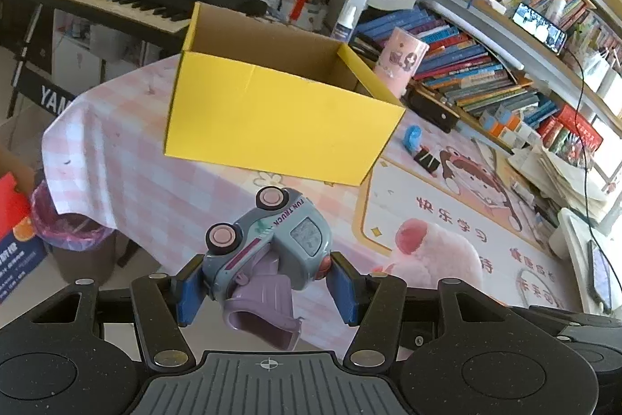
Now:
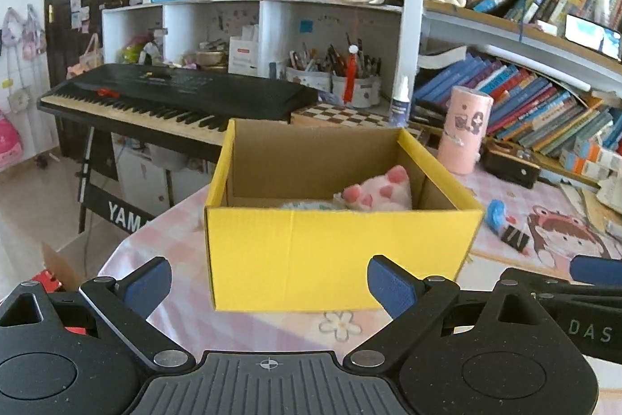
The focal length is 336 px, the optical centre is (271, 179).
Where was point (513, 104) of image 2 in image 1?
[447, 60]
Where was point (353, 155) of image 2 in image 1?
[296, 55]
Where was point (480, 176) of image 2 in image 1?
[402, 109]
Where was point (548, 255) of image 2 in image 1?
[454, 184]
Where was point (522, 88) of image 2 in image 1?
[458, 48]
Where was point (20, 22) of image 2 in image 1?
out of view
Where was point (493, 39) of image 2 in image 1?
[443, 1]
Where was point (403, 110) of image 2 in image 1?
[344, 34]
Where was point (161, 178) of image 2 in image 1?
[95, 68]
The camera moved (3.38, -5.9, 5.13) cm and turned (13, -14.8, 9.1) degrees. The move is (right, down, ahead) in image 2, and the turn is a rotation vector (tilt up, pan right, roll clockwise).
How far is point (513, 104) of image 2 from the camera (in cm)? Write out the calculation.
In image 1: (447, 60)
Lens distortion: too large to triangulate
Depth by eye: about 64.1 cm
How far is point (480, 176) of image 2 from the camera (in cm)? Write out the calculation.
In image 1: (402, 109)
Lens distortion: too large to triangulate
Depth by eye: about 59.0 cm
